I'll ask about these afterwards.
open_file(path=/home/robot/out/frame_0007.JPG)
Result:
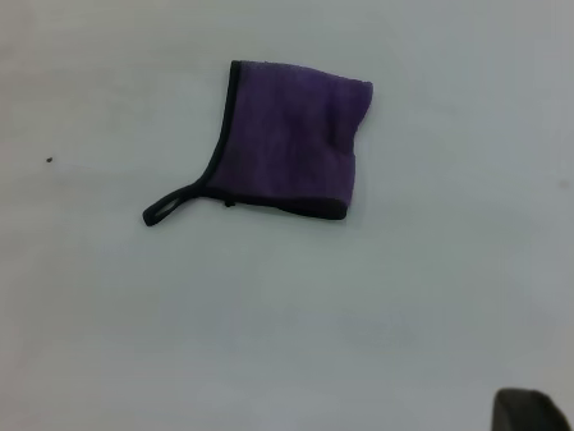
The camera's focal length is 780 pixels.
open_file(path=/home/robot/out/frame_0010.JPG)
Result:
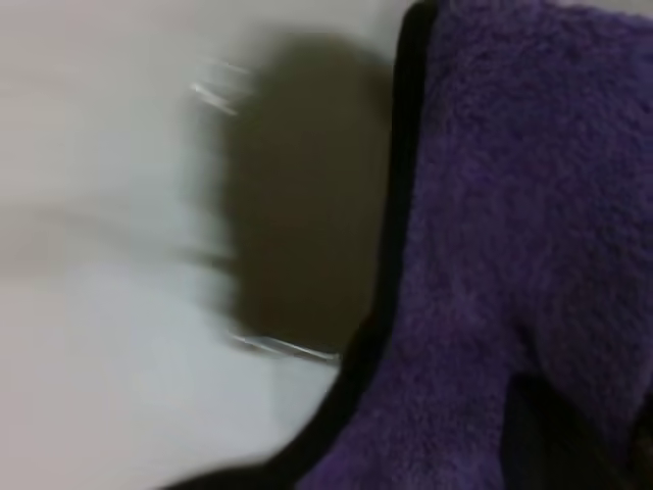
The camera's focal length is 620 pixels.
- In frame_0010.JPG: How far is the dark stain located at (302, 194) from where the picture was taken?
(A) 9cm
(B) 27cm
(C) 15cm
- (C) 15cm
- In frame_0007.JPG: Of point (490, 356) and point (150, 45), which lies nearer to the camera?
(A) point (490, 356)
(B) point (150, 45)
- (A) point (490, 356)
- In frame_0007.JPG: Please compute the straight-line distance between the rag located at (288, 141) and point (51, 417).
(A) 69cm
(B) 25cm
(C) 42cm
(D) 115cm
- (B) 25cm
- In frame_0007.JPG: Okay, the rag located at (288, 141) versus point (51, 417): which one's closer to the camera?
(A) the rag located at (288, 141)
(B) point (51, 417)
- (B) point (51, 417)
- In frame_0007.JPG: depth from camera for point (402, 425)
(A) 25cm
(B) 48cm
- (B) 48cm
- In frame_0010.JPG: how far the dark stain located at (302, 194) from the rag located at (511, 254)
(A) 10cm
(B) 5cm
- (B) 5cm
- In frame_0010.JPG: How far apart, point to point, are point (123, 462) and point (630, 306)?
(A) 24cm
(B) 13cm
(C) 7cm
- (B) 13cm
